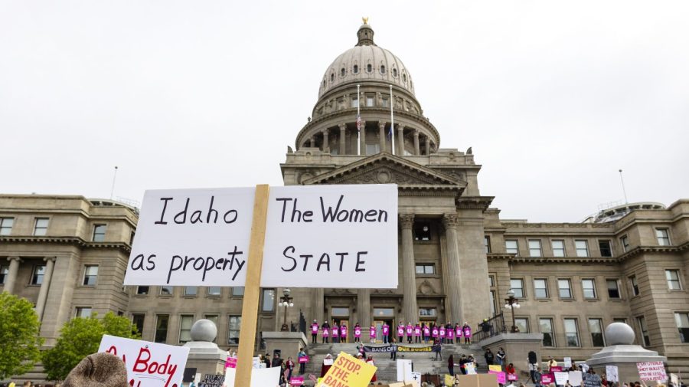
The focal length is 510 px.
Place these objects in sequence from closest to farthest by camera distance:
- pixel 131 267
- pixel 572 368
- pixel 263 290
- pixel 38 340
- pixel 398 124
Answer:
pixel 131 267
pixel 572 368
pixel 38 340
pixel 263 290
pixel 398 124

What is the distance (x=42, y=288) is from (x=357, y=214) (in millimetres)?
50508

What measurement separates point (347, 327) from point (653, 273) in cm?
3141

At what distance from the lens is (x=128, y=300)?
172 feet

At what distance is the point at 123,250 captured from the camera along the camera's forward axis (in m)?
50.4

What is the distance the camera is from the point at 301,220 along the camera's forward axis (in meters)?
5.31

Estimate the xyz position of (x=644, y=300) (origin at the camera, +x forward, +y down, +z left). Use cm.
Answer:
(5172, 1079, -3018)

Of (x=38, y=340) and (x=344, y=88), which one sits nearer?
(x=38, y=340)

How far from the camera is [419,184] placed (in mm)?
47156

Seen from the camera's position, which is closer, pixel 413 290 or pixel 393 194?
pixel 393 194

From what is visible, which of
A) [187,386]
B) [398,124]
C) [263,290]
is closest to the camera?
[187,386]

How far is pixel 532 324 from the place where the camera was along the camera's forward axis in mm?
54281

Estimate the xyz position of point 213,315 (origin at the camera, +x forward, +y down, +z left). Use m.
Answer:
(52.22, 12.38, 13.35)

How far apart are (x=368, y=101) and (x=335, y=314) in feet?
122

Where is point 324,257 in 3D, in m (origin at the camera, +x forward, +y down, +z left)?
(5.12, 0.64, 0.20)

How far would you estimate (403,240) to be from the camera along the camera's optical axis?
4578 cm

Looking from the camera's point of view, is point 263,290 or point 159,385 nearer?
point 159,385

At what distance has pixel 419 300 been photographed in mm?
45594

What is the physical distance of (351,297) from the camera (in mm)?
45438

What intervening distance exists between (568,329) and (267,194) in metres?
56.8

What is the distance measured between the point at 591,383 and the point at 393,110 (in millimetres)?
52692

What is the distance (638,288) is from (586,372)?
36.8 meters

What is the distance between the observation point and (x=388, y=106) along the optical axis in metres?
70.2
